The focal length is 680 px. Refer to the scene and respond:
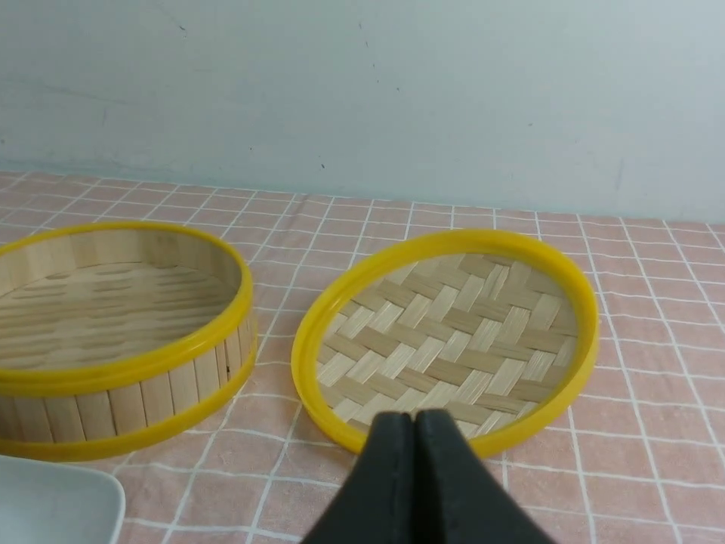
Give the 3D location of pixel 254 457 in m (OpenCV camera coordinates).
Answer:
(-0.069, 0.120, 0.444)

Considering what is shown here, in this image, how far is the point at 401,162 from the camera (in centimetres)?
78.3

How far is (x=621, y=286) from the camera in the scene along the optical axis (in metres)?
0.637

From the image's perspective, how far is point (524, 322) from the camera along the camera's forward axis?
496 mm

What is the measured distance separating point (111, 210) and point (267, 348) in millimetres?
336

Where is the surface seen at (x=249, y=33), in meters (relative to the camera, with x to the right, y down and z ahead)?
(-0.119, -0.252, 0.735)

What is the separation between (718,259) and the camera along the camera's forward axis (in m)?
0.683

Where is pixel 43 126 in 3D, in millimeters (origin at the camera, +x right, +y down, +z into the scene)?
(-380, -173, 837)

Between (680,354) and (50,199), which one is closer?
(680,354)

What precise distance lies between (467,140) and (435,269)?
251mm

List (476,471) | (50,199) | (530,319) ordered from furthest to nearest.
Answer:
(50,199) > (530,319) > (476,471)

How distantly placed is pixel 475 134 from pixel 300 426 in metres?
0.416

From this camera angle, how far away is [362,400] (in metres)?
0.486

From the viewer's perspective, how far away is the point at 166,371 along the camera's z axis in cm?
44.1

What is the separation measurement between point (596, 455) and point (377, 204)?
43.4cm

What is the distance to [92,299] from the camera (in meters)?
0.564

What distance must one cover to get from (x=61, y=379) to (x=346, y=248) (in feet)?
1.124

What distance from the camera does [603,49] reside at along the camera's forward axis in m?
0.684

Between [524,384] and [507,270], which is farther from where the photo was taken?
[507,270]

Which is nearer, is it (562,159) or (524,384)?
(524,384)

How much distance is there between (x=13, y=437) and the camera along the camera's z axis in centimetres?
43.7

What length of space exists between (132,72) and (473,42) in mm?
378

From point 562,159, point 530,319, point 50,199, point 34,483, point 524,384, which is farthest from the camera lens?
point 50,199
